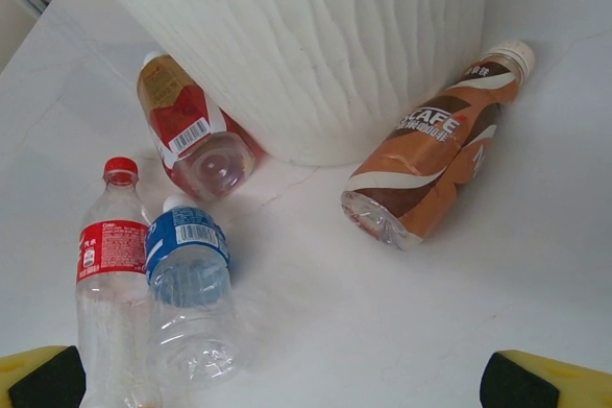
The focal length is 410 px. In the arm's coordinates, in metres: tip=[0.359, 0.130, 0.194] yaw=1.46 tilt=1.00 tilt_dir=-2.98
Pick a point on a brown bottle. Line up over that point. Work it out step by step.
Brown bottle: at (397, 195)
Where the gripper would land: (395, 407)
Gap right in the image ≈ 0.022 m
Gap up in the image ≈ 0.106 m
Image right, in the arm's axes = (cos(yaw), sin(yaw)) = (cos(1.46), sin(1.46)) = (0.111, 0.994)
Image up, in the arm's axes = (-sin(yaw), cos(yaw)) = (-0.994, 0.111)
Move = gap right * image right + gap up * image up = 0.022 * (0.111, 0.994) + 0.106 * (-0.994, 0.111) = (-0.103, 0.034) m
New position = tip + move = (0.359, 0.130) + (-0.103, 0.034) = (0.256, 0.164) m
Distance to move = sqrt((-0.103)^2 + 0.034^2) = 0.108 m
Lined up before the move (within 0.02 m)? 0.108 >= 0.02, so no
